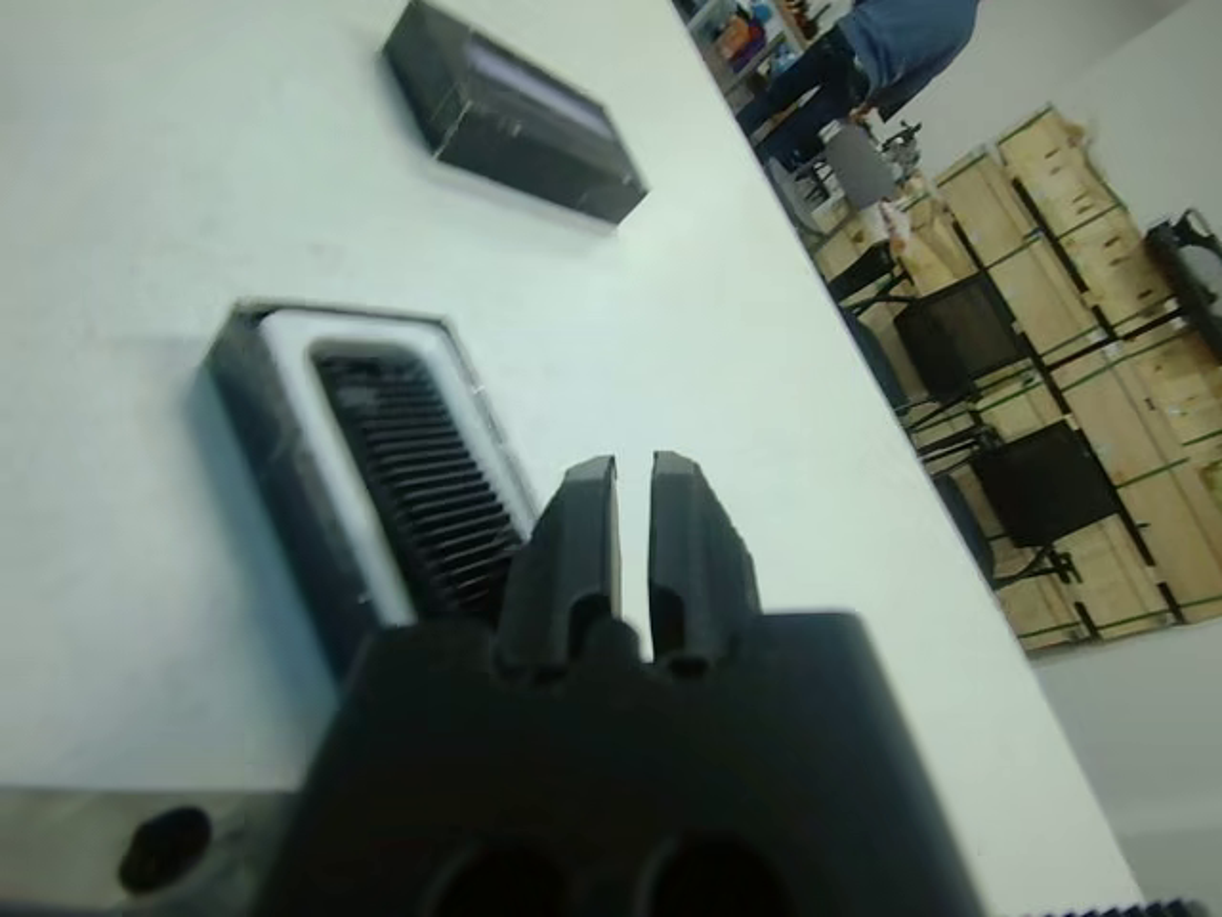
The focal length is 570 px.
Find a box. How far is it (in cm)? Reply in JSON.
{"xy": [270, 409], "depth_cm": 10.6}
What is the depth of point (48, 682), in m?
0.081
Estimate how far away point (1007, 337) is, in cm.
231.6
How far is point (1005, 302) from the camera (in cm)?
259.0
